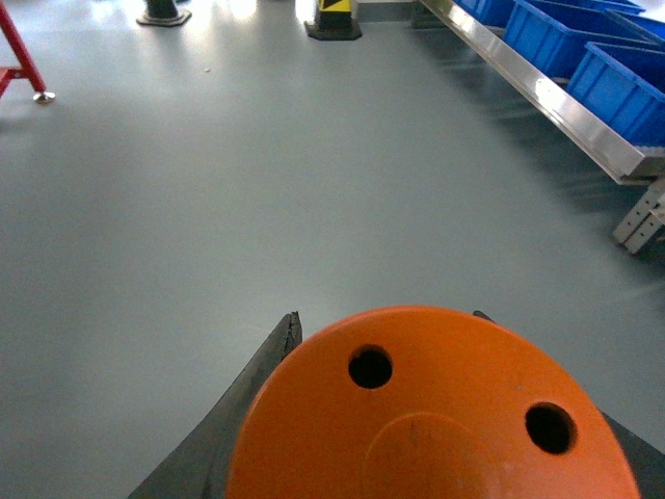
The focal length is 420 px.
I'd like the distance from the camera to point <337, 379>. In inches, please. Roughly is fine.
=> 3 in.
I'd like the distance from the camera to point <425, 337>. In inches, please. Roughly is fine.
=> 3 in.
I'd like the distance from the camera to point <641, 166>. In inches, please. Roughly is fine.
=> 49 in.
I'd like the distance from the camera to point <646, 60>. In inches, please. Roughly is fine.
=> 59 in.
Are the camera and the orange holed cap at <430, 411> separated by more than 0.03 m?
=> Yes.
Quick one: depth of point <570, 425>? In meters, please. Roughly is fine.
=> 0.06 m.
